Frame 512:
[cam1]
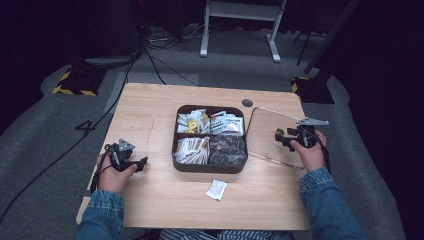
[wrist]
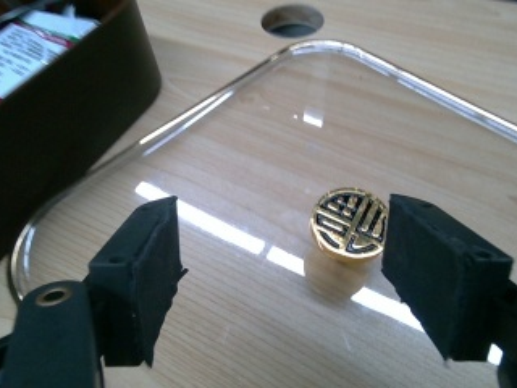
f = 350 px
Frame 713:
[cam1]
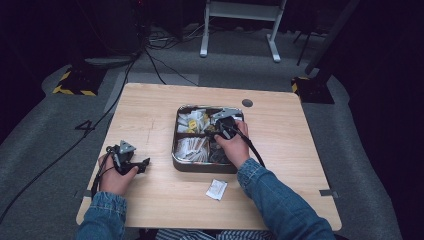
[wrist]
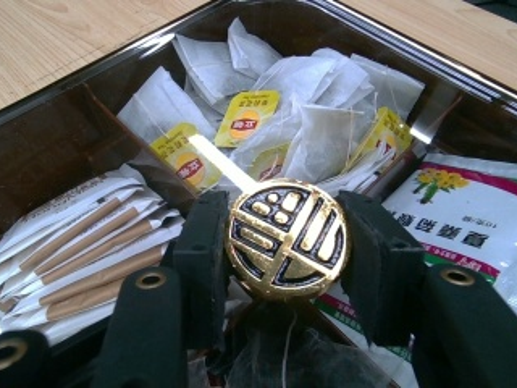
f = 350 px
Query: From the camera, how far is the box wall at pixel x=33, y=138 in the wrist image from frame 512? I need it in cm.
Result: 16.6 centimeters
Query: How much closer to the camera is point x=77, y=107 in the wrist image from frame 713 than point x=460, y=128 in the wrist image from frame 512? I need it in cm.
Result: 4.5 centimeters
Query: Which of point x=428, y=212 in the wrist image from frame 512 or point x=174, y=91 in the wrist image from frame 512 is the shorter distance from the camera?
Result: point x=428, y=212 in the wrist image from frame 512
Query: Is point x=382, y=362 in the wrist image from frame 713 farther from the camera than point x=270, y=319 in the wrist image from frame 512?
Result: no
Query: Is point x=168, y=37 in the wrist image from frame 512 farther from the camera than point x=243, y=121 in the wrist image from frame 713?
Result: yes
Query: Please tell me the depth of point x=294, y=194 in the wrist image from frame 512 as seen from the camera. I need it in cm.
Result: 18.8 centimeters
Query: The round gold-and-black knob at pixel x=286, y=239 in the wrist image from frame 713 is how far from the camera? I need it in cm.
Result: 8.1 centimeters
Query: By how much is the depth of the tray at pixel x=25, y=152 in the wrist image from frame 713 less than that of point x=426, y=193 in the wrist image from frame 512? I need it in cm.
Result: 2.6 centimeters
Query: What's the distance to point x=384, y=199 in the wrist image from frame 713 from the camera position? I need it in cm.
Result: 16.3 centimeters
